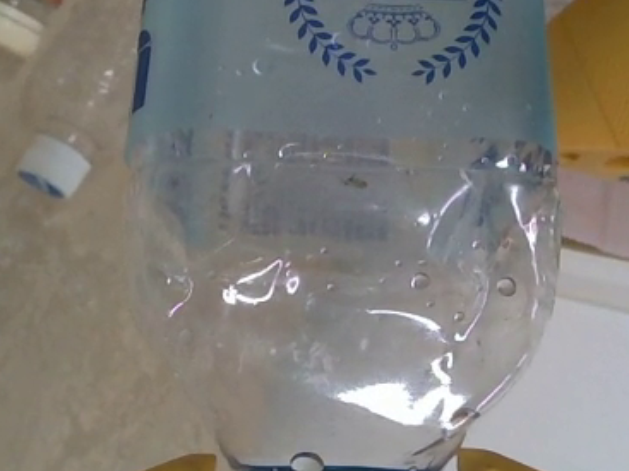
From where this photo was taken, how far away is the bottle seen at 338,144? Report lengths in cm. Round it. 8
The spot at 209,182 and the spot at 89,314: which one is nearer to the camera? spot at 209,182
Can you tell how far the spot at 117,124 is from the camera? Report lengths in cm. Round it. 36
